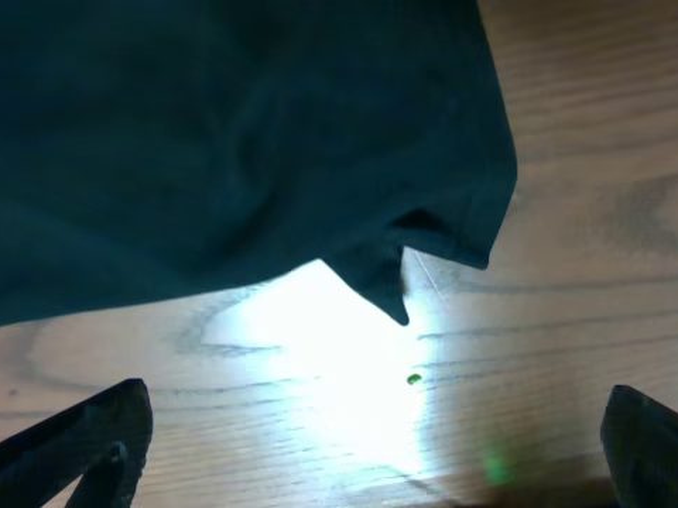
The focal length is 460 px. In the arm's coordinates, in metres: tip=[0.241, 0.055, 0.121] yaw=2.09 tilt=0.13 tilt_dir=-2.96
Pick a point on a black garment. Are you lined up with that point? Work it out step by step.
Black garment: at (188, 143)
Spot straight below the gripper: (367, 242)
Offset right in the image ≈ -0.080 m
Offset up in the image ≈ 0.046 m
Image right, in the arm's axes = (cos(yaw), sin(yaw)) = (cos(2.09), sin(2.09)) = (-0.496, 0.868)
Image up, in the arm's axes = (-sin(yaw), cos(yaw)) = (-0.868, -0.496)
Move = offset right × image right + offset up × image up = -0.080 × (-0.496, 0.868) + 0.046 × (-0.868, -0.496) = (0.000, -0.092) m
Goal = tip + move = (0.241, 0.055) + (0.000, -0.092) = (0.241, -0.037) m
Length of the move = √(0.000² + (-0.092)²) = 0.092 m
Lined up (within 0.02 m)? 0.092 ≥ 0.02, so no
